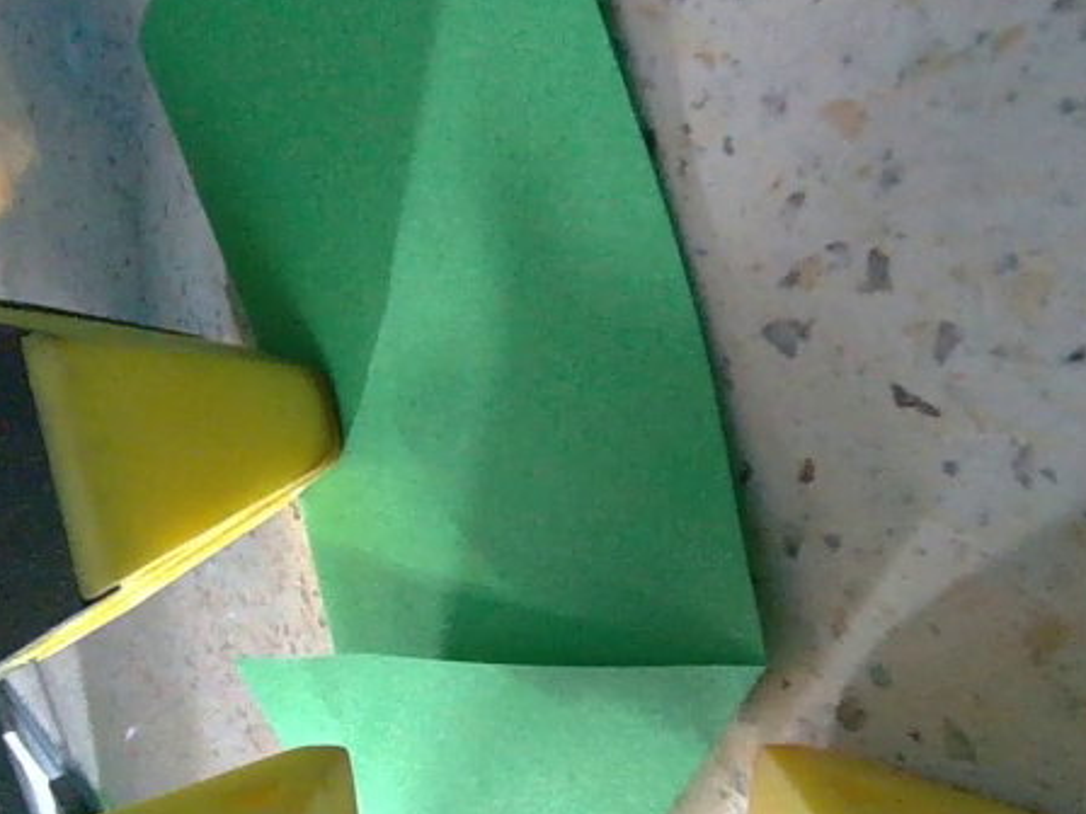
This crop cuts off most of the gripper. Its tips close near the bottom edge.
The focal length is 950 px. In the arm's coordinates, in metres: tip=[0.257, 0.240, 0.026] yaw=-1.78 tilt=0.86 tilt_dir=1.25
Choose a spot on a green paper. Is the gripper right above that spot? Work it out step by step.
Green paper: at (515, 783)
Spot straight below the gripper: (658, 725)
Error right in the picture ≈ -0.023 m
Error up in the picture ≈ -0.022 m
Picture right, in the arm's axes = (cos(yaw), sin(yaw)) = (cos(-1.78), sin(-1.78)) = (-0.208, -0.978)
Picture up, in the arm's axes = (-sin(yaw), cos(yaw)) = (0.978, -0.208)
Move = error right × picture right + error up × picture up = -0.023 × (-0.208, -0.978) + (-0.022) × (0.978, -0.208) = (-0.017, 0.027) m
New position = tip + move = (0.257, 0.240) + (-0.017, 0.027) = (0.240, 0.267) m
Length of the move = √((-0.017)² + 0.027²) = 0.032 m
Lined up (within 0.02 m)? 0.032 ≥ 0.02, so no
